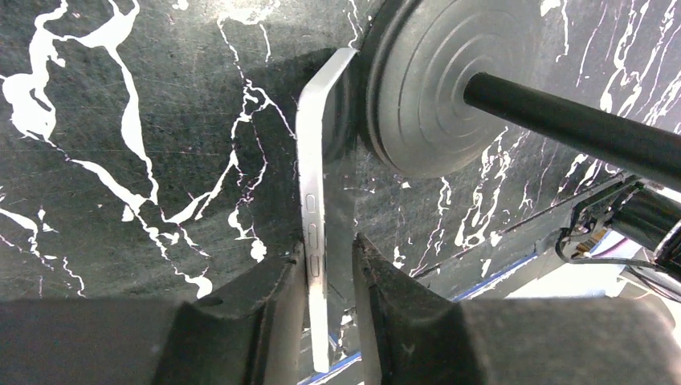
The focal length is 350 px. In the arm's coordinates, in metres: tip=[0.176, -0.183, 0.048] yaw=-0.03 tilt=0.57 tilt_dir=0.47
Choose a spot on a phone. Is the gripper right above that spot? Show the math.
Phone: at (320, 306)
Where the gripper would land: (294, 194)
Gap right in the picture ≈ -0.013 m, after correcting for the viewing angle (in raw pixels, the point is right of the landing spot)
Gap up in the picture ≈ -0.017 m
Picture right, in the arm's axes = (cos(yaw), sin(yaw)) = (cos(-0.03), sin(-0.03)) = (1.000, -0.030)
Picture up, in the arm's axes = (-sin(yaw), cos(yaw)) = (0.030, 1.000)
Move = gap right · picture right + gap up · picture up = -0.013 · (1.000, -0.030) + (-0.017) · (0.030, 1.000) = (-0.014, -0.017) m
Target = tip + move = (0.176, -0.183) + (-0.014, -0.017) = (0.162, -0.200) m
Length of the move = √((-0.014)² + (-0.017)²) = 0.022 m
Lined up (within 0.02 m)? 0.022 ≥ 0.02, so no
